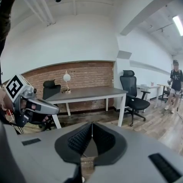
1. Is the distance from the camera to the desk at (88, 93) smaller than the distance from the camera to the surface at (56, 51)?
Yes
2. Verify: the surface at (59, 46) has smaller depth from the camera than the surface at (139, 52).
Yes
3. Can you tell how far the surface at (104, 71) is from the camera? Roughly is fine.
Approximately 1.5 m
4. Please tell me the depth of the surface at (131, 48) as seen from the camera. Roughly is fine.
Approximately 1.1 m
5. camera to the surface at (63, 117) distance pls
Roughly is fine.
Approximately 1.4 m
